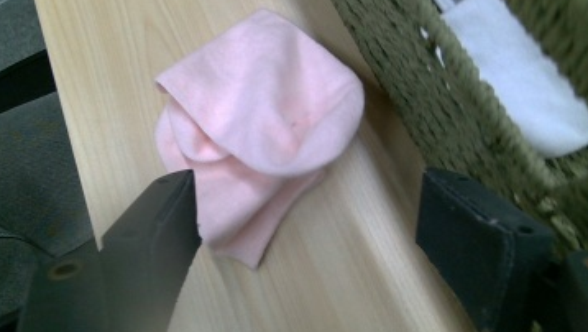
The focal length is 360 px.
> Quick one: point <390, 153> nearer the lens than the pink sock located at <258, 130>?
no
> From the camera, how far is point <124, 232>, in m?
about 0.070 meters
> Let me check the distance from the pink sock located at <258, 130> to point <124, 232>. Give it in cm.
about 9.5 centimeters
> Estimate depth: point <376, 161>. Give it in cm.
about 18.4 centimeters
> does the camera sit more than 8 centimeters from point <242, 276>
yes
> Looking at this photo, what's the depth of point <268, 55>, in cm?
about 17.4 centimeters
